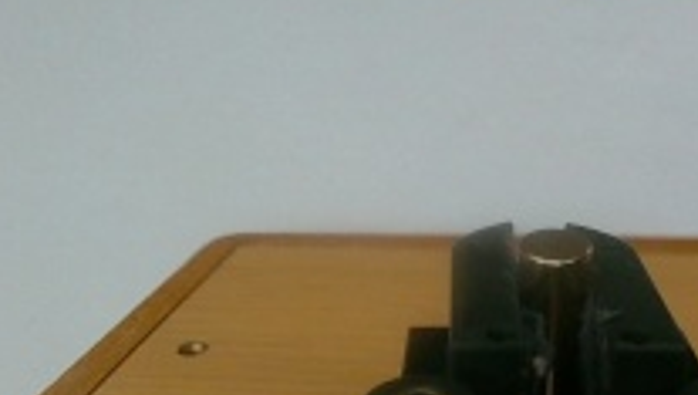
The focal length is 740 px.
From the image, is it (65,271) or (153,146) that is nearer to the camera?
(65,271)

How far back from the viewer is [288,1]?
1.263ft

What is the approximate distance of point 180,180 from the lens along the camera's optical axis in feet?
0.915

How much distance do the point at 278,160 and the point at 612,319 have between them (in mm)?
208

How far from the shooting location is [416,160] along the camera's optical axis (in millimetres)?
262

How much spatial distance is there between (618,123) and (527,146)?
35mm

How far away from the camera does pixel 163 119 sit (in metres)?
0.315

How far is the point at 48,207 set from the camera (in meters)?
0.281

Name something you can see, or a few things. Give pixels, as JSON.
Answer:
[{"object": "tiny brass stud", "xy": [193, 349]}, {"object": "small brass-coloured peg", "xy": [554, 251]}, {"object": "flat wooden box", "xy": [257, 393]}]

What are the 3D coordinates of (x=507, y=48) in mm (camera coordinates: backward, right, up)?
(-311, 68, 63)

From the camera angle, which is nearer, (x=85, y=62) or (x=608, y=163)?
(x=608, y=163)

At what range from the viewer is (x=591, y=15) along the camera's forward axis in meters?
0.321

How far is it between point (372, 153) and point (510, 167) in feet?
0.168

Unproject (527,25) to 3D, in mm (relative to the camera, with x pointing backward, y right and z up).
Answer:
(-323, 80, 76)

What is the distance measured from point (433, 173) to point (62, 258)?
125 mm

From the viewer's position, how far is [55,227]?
27.0cm

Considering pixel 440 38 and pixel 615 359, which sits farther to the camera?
pixel 440 38

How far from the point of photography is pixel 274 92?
316 millimetres
